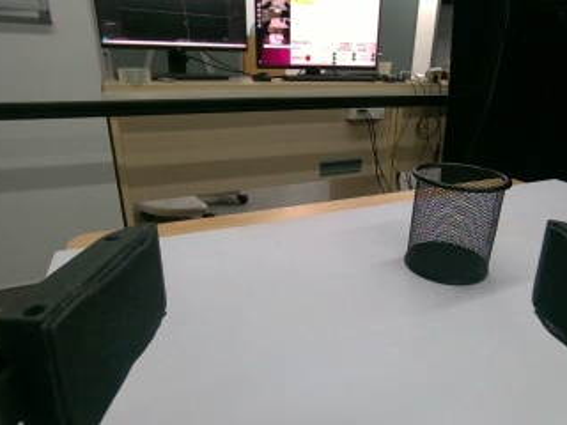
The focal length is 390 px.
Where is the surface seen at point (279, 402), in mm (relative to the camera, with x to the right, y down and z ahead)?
(-2, 116, 233)

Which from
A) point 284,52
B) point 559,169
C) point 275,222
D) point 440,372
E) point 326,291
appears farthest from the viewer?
point 284,52

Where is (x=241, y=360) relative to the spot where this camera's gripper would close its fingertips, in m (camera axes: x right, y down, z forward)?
(-0.045, 0.095, 0.154)

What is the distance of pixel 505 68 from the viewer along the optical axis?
1383 mm

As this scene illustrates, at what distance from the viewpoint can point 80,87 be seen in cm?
126.1

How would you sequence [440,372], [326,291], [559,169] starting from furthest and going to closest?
[559,169] → [326,291] → [440,372]

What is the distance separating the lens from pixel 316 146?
1631mm

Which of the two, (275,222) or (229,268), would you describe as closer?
(229,268)

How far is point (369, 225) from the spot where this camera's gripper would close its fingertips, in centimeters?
38.9

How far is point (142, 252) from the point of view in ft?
0.265

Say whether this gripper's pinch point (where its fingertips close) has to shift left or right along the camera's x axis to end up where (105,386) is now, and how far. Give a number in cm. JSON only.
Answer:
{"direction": "left", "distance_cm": 4.7}

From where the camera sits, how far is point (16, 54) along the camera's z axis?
118.2 centimetres

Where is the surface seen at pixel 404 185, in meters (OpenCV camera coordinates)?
(0.600, -0.135, 1.864)

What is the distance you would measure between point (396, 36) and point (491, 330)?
5.316 metres

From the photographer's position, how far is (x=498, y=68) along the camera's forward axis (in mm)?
1370

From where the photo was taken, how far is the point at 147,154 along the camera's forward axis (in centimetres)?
142.0

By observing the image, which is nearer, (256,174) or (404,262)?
(404,262)

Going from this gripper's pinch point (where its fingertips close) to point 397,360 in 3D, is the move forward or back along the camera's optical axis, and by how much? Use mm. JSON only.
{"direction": "forward", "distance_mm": 150}

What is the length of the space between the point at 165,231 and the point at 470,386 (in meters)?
0.408

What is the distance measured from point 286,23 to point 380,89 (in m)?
0.532

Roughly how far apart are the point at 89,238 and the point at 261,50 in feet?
4.783

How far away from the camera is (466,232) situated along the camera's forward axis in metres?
0.335

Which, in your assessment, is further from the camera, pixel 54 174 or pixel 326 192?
pixel 326 192

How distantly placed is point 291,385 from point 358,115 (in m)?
1.503

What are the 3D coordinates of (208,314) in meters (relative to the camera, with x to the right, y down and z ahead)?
(-0.061, 0.083, 0.318)

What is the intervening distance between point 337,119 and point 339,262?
1.305m

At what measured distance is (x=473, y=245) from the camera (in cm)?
34.0
